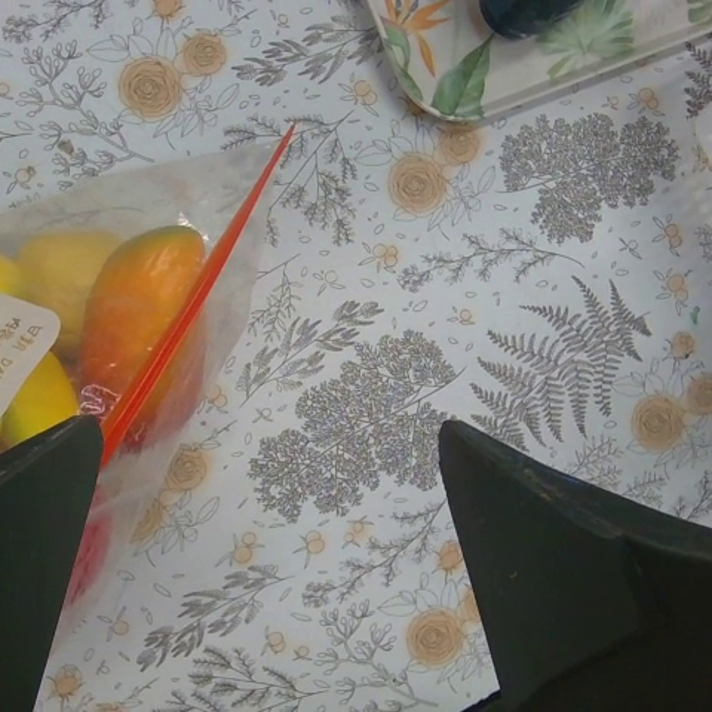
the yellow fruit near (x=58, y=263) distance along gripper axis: 5.5 inches
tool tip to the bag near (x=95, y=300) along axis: 4.2 inches
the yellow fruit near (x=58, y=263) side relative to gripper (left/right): left
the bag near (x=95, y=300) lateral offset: left by 3.1 inches
